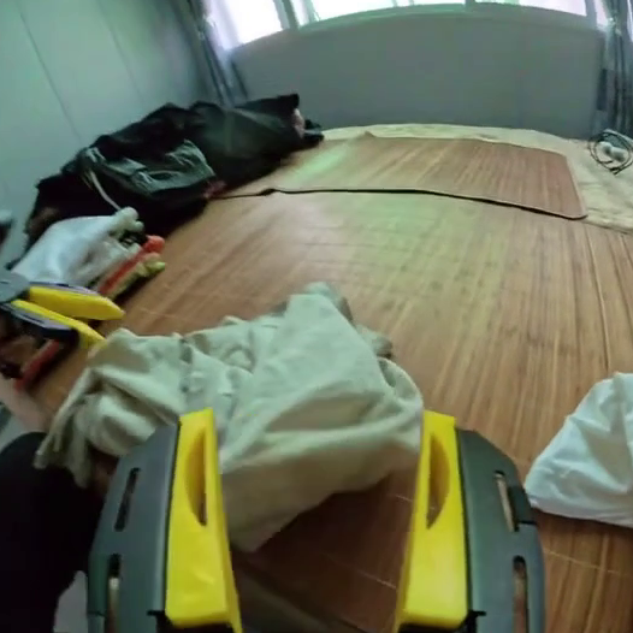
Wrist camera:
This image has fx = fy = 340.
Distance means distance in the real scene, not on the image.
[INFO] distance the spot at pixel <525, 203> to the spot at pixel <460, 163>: 11.9 inches.
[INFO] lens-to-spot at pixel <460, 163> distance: 33.4 inches.
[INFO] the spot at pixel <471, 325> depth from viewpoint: 14.4 inches.
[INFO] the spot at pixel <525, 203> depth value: 24.0 inches.
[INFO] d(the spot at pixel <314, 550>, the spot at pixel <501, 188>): 30.8 inches.
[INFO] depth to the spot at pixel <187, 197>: 35.8 inches.
